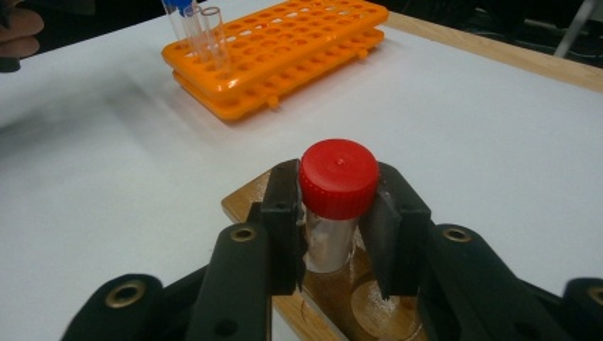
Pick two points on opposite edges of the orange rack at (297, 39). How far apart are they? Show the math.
Actual size ≈ 24.5 cm
Edges: (185, 88), (387, 15)
Apparent size = √((387 - 185)² + (88 - 15)²) = 215 px
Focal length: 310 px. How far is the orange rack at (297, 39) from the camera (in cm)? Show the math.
Distance = focal length × actual size / apparent size = 310 × 24.5 / 215 = 35.3 cm
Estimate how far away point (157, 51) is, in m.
0.438
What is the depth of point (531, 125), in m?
0.279
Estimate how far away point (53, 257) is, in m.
0.218
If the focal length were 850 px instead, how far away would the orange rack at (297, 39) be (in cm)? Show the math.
Distance = focal length × actual size / apparent size = 850 × 24.5 / 215 = 96.9 cm
